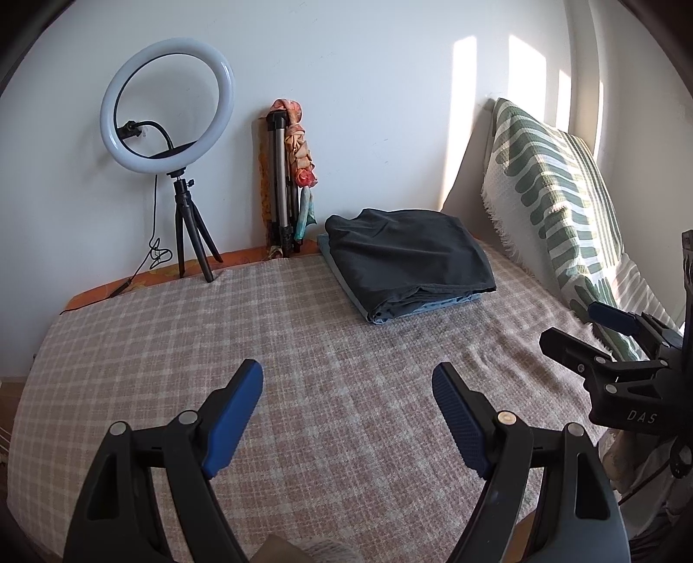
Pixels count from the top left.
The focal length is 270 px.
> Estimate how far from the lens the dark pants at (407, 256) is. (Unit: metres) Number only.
0.421
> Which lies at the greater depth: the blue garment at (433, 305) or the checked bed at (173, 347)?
blue garment
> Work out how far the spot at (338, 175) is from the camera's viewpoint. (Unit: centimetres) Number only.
54.1
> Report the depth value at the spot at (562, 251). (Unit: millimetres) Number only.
444
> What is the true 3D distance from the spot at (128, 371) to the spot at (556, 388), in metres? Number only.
0.616
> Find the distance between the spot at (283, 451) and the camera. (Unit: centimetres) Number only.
23.3
